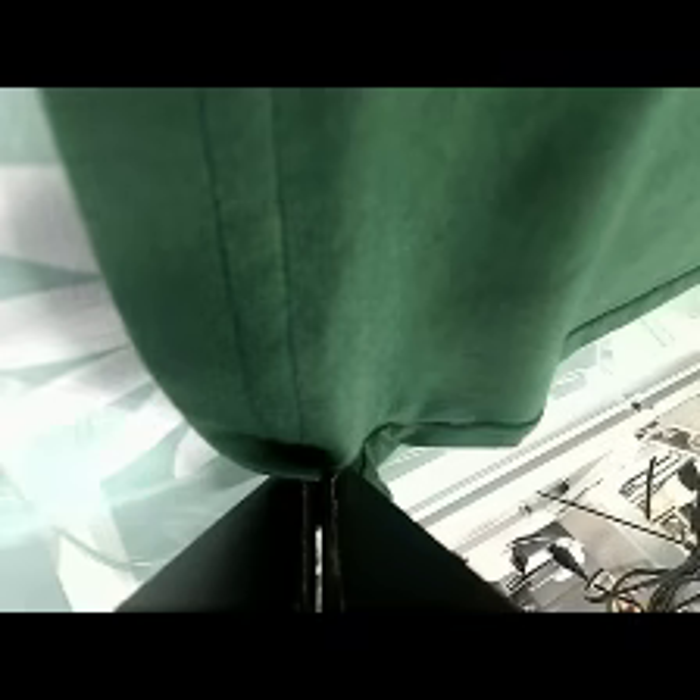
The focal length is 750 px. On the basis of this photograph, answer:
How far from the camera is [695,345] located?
285mm
